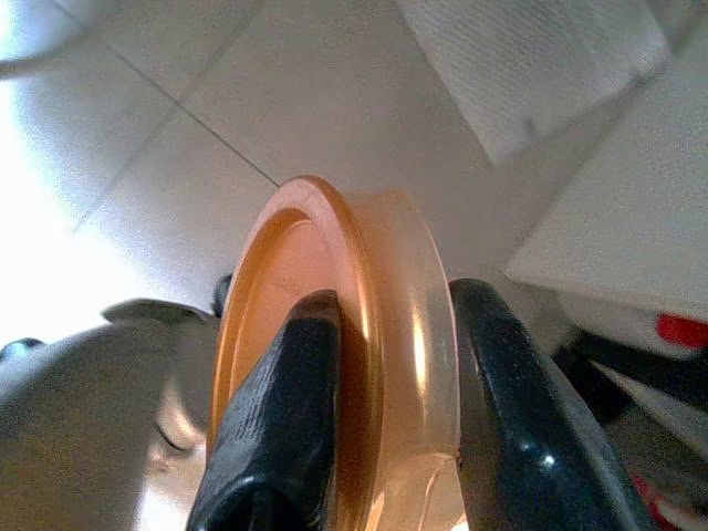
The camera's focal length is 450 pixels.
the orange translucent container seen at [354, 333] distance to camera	8.2 cm
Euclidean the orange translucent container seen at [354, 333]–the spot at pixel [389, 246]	2.0 cm
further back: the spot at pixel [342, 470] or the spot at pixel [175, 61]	The spot at pixel [175, 61]
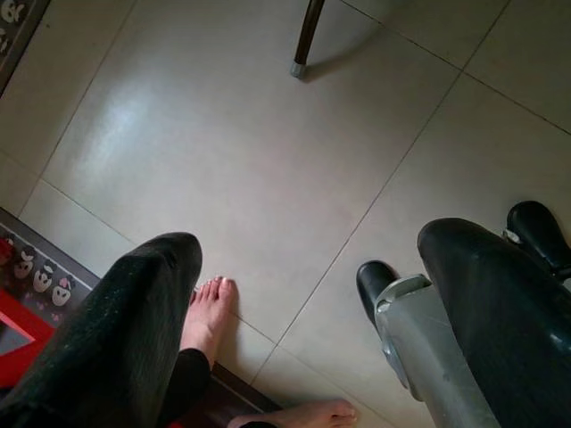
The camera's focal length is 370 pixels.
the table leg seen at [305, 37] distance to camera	59.6 cm
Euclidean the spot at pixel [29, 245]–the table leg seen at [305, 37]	68.0 cm
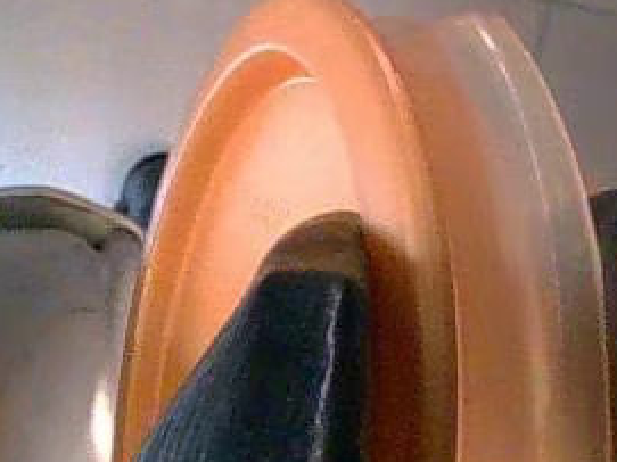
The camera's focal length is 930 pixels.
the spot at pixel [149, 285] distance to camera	20.6 cm
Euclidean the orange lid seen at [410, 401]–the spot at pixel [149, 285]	13.1 cm
